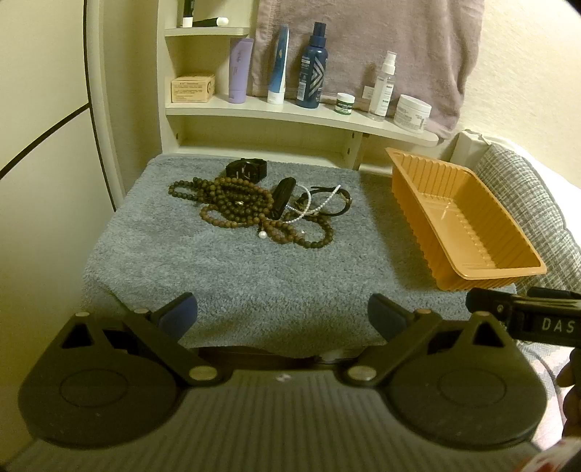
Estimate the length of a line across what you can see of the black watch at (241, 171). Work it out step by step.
Actual size ≈ 6.3 cm
Edge pixels: (225, 171), (267, 171)
Size in the image = 267 - 225 = 42 px
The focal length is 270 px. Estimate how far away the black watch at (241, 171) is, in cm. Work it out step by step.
Distance from the camera = focal length × actual size / size in the image = 270 × 6.3 / 42 = 40.5 cm
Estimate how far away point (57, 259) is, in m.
0.340
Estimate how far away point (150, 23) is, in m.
0.337
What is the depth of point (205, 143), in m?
0.486
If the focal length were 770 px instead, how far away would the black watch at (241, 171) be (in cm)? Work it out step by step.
Distance from the camera = focal length × actual size / size in the image = 770 × 6.3 / 42 = 115.5 cm
